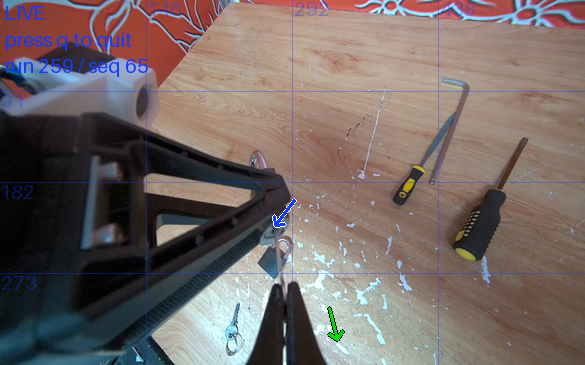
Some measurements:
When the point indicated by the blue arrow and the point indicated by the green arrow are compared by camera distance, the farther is the point indicated by the green arrow.
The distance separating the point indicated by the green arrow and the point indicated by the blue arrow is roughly 9 in.
